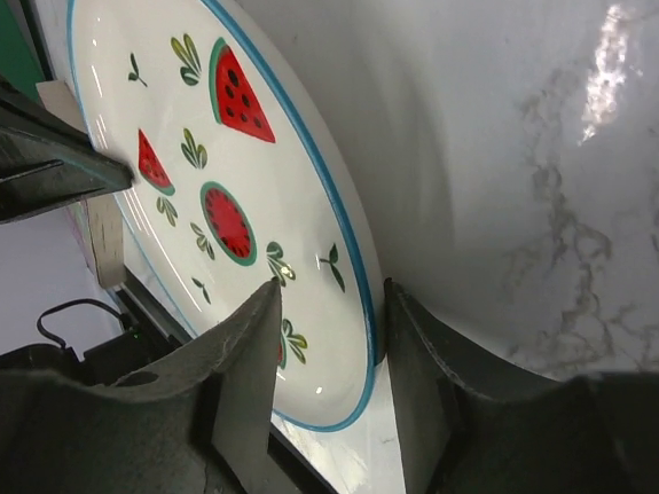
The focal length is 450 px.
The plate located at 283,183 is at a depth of 154 millimeters.
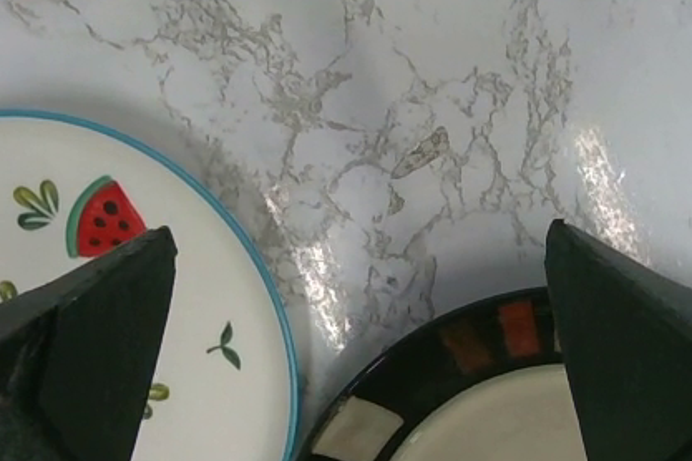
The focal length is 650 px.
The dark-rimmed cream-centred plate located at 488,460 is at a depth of 247 millimeters.
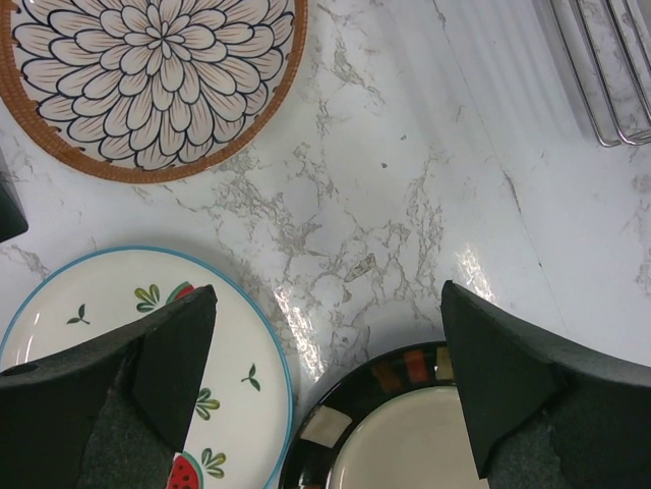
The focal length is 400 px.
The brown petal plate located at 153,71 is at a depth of 268 millimeters.
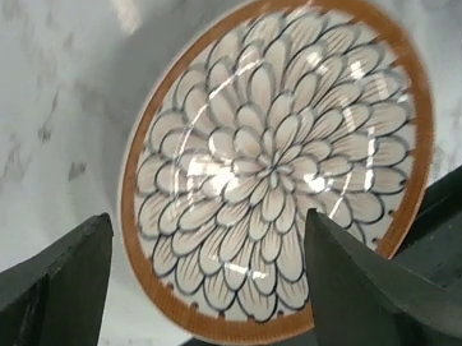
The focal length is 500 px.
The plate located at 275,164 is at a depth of 309 millimeters.
